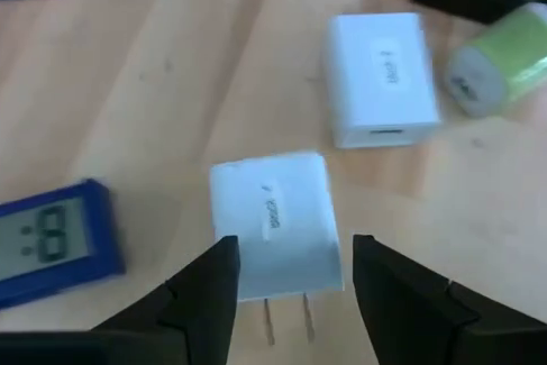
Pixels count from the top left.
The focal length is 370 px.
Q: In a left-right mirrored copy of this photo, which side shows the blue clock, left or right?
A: right
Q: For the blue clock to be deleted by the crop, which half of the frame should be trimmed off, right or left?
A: left
